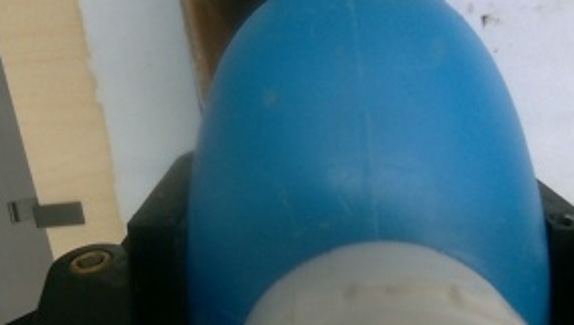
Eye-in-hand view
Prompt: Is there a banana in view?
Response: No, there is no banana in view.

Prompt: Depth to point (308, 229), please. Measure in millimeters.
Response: Approximately 66 millimeters

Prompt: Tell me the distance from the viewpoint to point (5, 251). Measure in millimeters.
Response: Approximately 1149 millimeters

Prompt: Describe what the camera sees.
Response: A smooth, rounded object fills most of the view, with a pale, curved object in front of it at the bottom. Black gripper parts show on both sides. Behind them are a white surface, a strip of light wood and a grey area on the left.

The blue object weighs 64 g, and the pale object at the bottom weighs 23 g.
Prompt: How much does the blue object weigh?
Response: 64 g

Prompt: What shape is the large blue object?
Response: It is rounded, like an oval or a dome.

